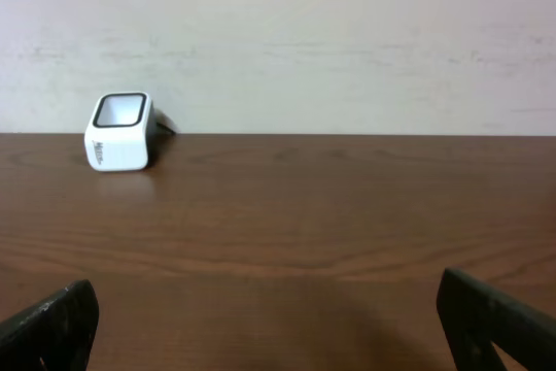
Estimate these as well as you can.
The white scanner at pixel <119, 131>: how far in front of the fingers, along the direction the hand points? -> 380 mm
Gripper needs to go left or right to reach the white scanner at pixel <119, 131>? -> left
